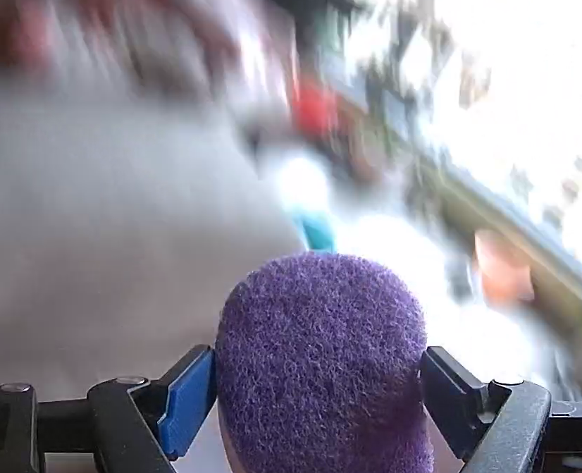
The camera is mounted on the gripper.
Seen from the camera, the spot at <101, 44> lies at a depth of 38.6cm.
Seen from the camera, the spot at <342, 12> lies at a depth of 245.9cm.
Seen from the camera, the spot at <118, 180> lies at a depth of 30.1cm.
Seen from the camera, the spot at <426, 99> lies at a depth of 244.9cm.
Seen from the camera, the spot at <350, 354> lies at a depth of 13.9cm.
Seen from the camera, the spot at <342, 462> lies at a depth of 12.7cm.
